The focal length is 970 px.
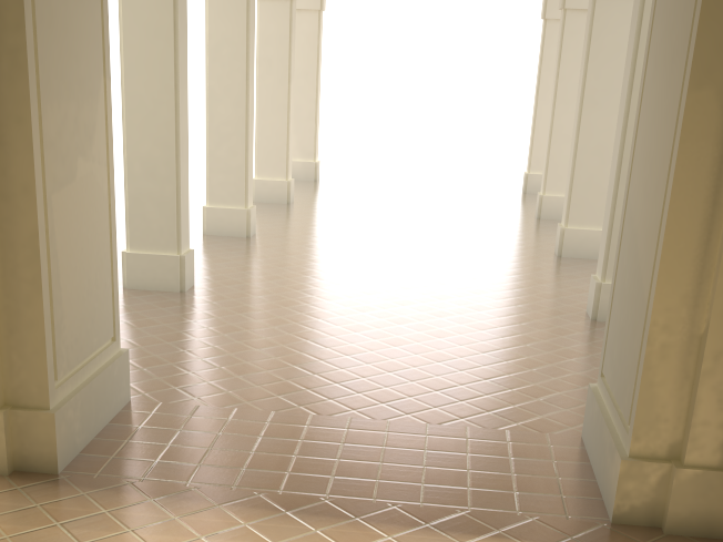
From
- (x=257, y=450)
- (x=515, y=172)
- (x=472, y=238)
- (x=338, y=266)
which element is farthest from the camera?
(x=515, y=172)

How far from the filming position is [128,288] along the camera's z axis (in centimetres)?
1127

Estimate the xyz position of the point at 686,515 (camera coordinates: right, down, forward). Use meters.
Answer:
(1.93, 1.45, 5.67)

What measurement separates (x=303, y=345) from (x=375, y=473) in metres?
3.09

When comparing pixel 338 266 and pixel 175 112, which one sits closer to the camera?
pixel 175 112

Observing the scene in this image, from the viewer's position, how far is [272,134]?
18.5 m

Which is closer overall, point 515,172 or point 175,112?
point 175,112

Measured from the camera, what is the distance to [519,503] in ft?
19.8

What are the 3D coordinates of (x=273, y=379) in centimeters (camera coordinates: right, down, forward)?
(-75, 92, 824)

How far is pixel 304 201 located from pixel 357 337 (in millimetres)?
9771

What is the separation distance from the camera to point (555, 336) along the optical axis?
33.2 ft

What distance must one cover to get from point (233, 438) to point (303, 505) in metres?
1.21

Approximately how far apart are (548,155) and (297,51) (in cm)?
664

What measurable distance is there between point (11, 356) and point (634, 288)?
154 inches

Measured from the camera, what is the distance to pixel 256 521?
558 centimetres

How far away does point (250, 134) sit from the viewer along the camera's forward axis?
14.8 metres

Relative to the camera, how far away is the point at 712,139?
540cm

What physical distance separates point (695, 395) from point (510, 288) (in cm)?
673

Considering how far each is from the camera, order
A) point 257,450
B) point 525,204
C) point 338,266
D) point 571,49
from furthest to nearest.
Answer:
point 525,204, point 571,49, point 338,266, point 257,450

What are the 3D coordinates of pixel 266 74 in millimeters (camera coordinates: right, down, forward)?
(-1731, -3503, 18338)

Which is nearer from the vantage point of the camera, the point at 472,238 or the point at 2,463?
the point at 2,463

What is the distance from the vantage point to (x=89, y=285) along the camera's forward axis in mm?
6703

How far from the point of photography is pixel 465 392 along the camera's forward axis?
8.15 meters
